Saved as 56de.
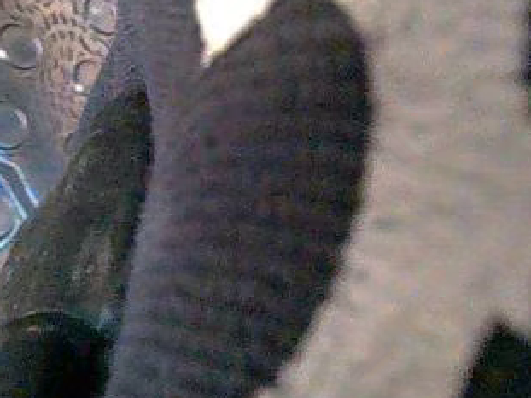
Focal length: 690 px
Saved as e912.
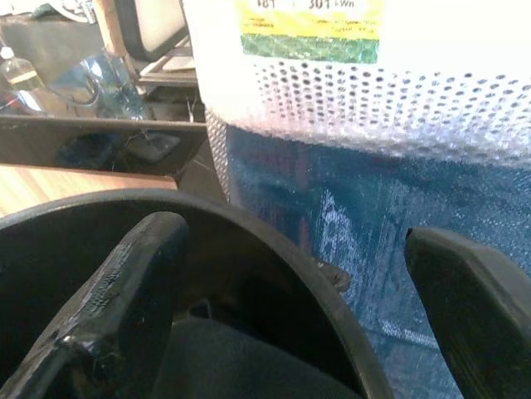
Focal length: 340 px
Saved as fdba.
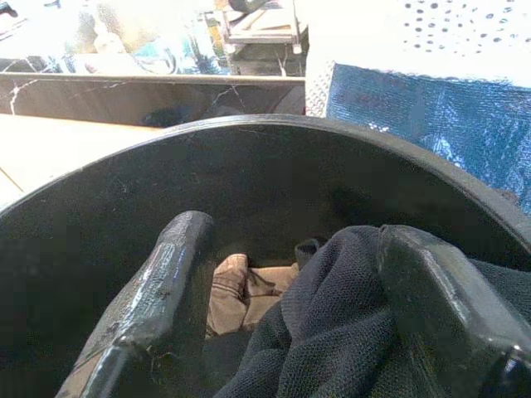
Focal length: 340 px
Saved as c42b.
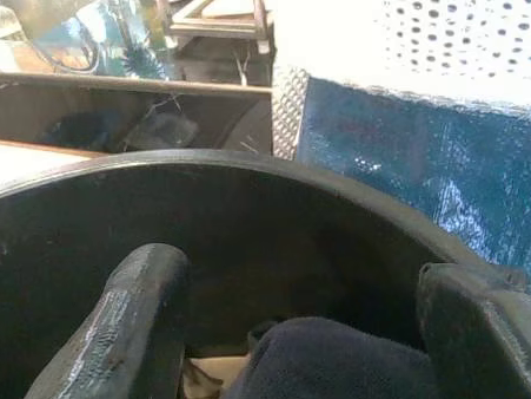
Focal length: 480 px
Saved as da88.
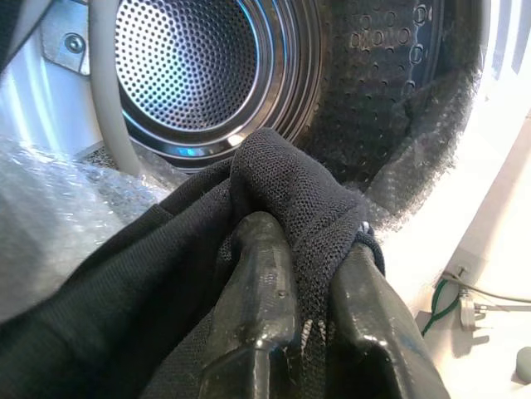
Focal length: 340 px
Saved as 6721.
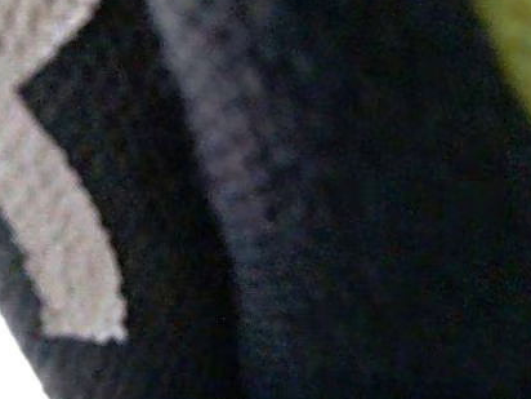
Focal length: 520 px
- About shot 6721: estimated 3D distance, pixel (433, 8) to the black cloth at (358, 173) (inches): 0.7
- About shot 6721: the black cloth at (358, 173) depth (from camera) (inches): 2.3
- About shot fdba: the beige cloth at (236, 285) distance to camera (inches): 10.7
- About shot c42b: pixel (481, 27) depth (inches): 8.5
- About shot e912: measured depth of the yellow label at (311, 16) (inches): 7.4
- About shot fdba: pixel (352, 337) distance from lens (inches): 3.6
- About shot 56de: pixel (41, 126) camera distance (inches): 12.7
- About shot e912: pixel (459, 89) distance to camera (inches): 7.5
